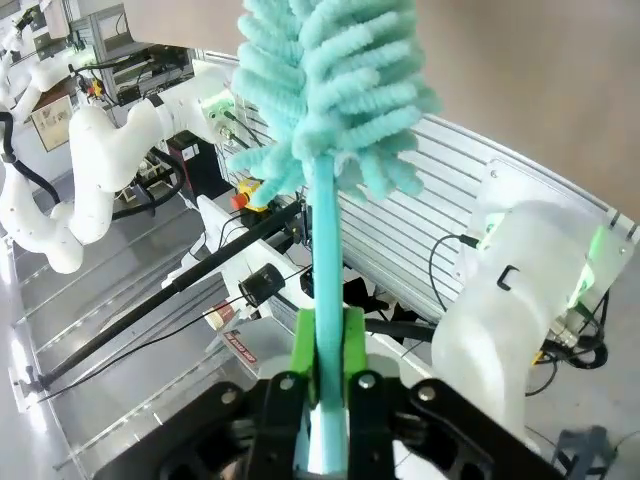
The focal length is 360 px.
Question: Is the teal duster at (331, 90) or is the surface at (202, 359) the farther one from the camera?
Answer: surface at (202, 359)

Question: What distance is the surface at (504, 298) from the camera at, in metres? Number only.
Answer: 0.324

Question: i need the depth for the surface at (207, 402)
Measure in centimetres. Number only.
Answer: 9.3

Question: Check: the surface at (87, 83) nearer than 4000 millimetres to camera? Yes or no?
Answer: Yes.

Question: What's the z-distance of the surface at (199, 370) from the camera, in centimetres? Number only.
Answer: 283.1

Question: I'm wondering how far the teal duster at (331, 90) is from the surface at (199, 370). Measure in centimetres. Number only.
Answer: 310.2

